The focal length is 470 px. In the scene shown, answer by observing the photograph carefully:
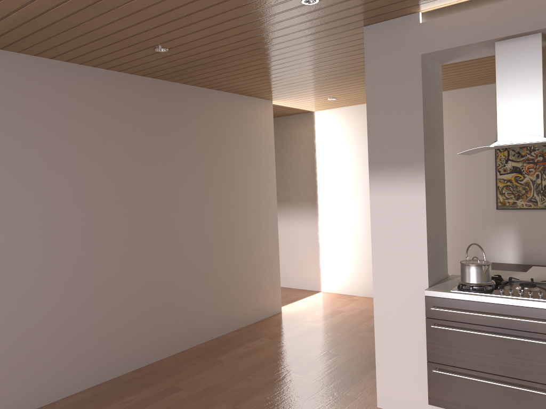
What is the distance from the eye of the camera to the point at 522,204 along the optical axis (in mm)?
5380

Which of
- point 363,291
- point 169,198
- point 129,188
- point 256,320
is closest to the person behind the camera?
point 129,188

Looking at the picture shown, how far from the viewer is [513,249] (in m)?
5.47

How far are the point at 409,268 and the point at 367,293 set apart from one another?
359 cm

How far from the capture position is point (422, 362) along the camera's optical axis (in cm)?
317

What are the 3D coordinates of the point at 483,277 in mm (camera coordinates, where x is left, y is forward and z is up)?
(-1301, 2924, -453)

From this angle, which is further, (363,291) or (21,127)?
(363,291)

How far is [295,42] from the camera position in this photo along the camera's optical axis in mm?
3589

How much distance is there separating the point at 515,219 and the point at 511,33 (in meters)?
3.27

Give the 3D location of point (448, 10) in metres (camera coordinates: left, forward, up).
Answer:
(-1.10, 2.97, 1.22)

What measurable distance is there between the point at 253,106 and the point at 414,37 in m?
2.85

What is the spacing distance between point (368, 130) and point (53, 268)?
2639 millimetres

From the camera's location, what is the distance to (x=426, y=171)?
3.11 metres

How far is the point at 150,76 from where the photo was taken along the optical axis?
4.46 m

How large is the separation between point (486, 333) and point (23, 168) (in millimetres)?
3392

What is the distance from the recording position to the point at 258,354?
457cm

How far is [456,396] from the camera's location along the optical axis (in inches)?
117

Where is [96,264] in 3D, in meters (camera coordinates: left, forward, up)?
(1.50, 4.02, -0.51)

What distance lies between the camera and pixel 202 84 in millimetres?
4895

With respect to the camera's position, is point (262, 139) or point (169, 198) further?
point (262, 139)

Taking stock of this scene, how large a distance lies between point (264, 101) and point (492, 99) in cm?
270

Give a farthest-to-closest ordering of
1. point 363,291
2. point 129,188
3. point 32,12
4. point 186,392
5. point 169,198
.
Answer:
point 363,291 > point 169,198 > point 129,188 > point 186,392 > point 32,12

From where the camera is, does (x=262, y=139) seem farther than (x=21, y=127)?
Yes
